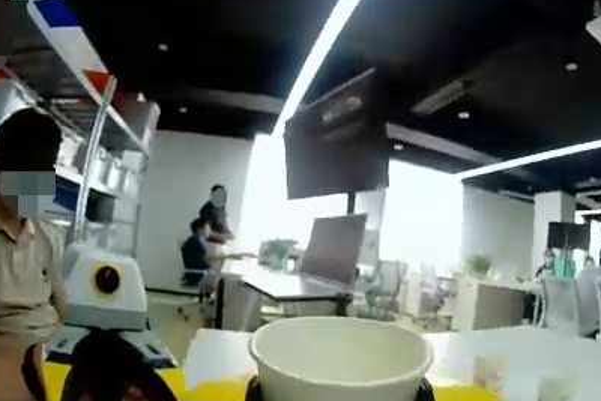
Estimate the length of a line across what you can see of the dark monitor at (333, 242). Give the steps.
Real size ≈ 22.2 cm
Edges: (326, 277), (339, 217)
Size in the image = √((339 − 326)² + (277 − 217)²) = 61 px
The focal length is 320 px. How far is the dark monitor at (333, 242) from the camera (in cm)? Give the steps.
Distance from the camera = focal length × real size / size in the image = 320 × 22.2 / 61 = 116.5 cm
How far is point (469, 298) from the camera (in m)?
4.110
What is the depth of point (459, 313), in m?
4.266
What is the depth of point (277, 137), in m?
4.952
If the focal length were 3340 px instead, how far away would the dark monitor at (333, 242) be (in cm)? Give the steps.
Distance from the camera = focal length × real size / size in the image = 3340 × 22.2 / 61 = 1215.5 cm
